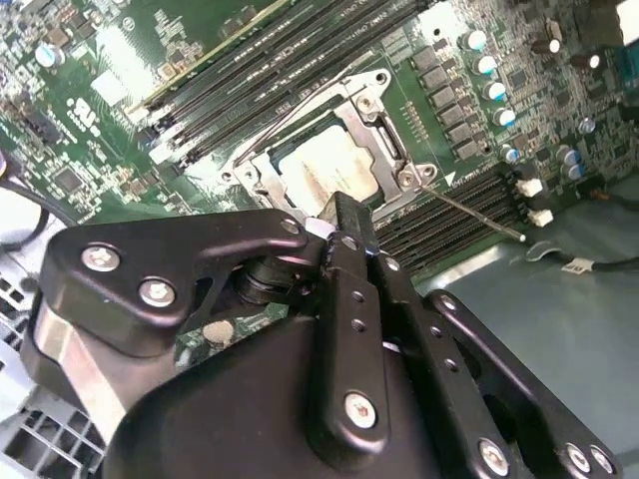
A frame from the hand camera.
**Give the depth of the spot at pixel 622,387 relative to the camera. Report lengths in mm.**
145 mm

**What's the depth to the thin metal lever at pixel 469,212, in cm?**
22.7 cm

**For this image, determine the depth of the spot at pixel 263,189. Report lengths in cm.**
21.5 cm

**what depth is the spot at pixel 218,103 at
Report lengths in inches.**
7.7 in

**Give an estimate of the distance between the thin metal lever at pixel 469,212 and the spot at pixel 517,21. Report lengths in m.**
0.098 m

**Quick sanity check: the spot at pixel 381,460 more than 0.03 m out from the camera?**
yes

